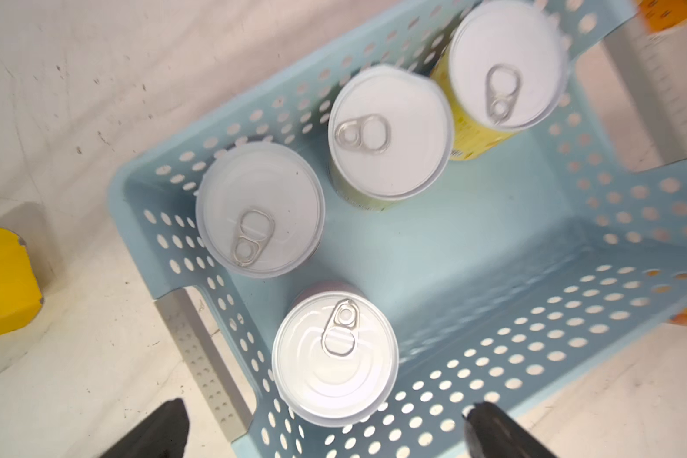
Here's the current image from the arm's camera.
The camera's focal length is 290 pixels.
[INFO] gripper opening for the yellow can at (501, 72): 8 centimetres.
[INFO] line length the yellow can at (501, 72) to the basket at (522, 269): 14 centimetres.
